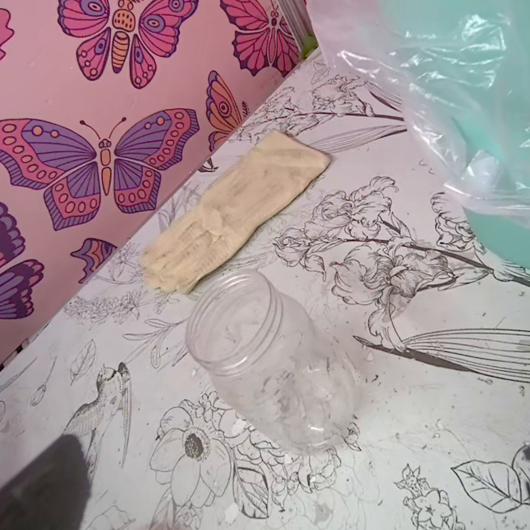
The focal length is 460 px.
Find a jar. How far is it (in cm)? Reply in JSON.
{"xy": [281, 370], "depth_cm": 27.4}
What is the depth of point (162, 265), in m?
0.553
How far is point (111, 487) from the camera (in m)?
0.391
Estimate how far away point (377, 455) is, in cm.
31.1
